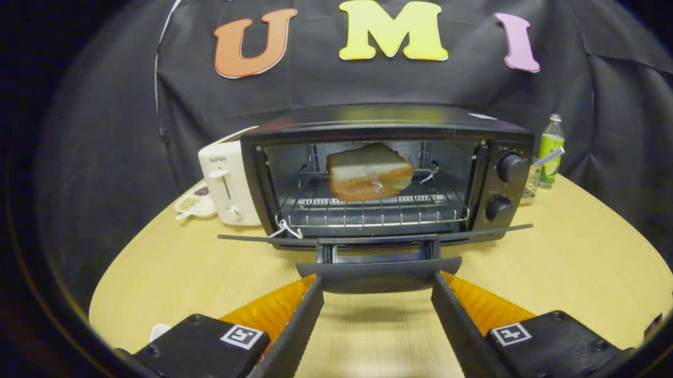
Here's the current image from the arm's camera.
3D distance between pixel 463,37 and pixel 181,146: 110.2 cm
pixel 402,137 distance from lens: 20.9 cm
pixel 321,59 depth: 62.7 cm
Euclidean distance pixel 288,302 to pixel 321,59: 74.5 cm
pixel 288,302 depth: 11.3 cm
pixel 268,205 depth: 27.4 cm
